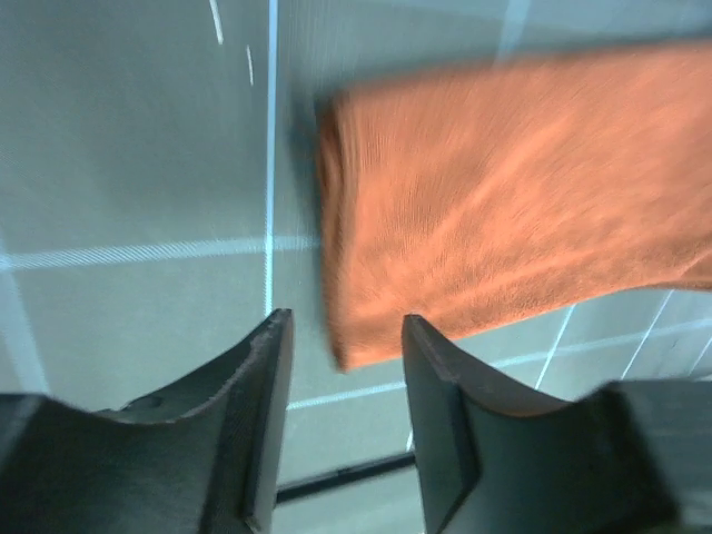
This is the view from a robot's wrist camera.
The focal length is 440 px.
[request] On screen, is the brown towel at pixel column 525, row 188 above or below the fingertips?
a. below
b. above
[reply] b. above
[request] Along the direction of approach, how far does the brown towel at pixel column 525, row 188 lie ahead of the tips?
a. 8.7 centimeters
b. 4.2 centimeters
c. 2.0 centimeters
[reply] a. 8.7 centimeters
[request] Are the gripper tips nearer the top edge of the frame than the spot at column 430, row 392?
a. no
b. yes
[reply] b. yes
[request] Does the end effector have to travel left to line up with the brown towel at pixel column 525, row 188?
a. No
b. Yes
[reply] a. No
